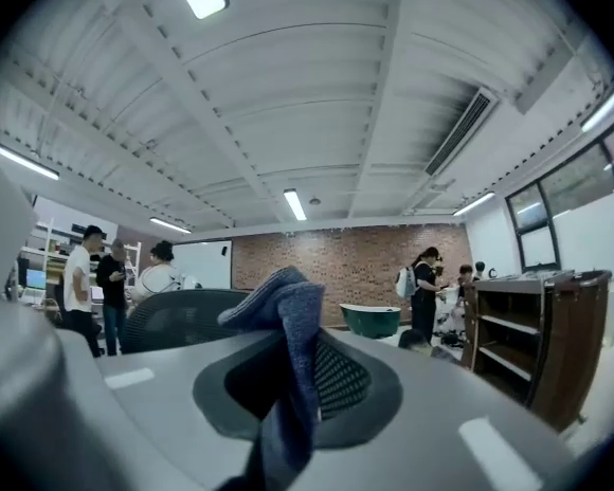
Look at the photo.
In this picture, how far from the camera is the cloth seen at (284, 308)?
About 9.1 centimeters.
Give me the depth of pixel (327, 369).
It's about 8.0 centimeters away.
what is distance between the cloth seen at (284, 308) and pixel (296, 316)
About 0.9 centimeters, straight-line.
Depth estimate for pixel (277, 309), please.
Around 9.3 centimeters.
Find the depth of pixel (295, 392).
8.7 centimeters.
Pixel (323, 381) is how far from the camera?
Roughly 8.1 centimeters from the viewpoint.
Please report the distance between the lens and pixel (273, 346).
Depth: 8.1 centimeters.
Estimate the distance from the camera to pixel (296, 316).
Maybe 9.0 centimeters.
